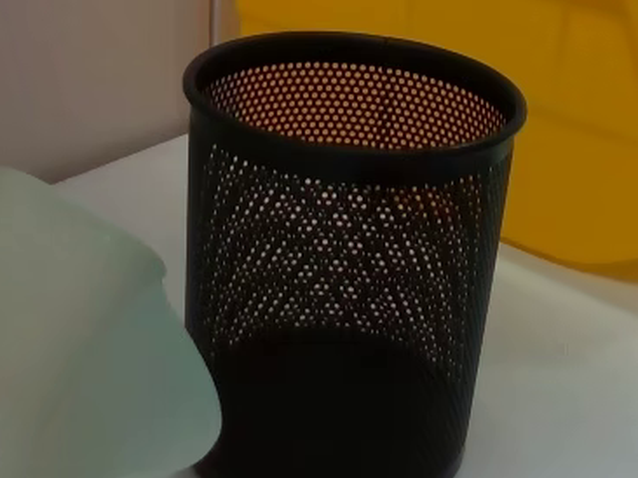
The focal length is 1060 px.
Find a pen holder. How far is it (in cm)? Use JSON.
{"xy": [347, 274], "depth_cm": 23.9}
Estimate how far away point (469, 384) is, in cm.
28.2
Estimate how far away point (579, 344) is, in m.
0.352
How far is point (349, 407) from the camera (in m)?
0.256
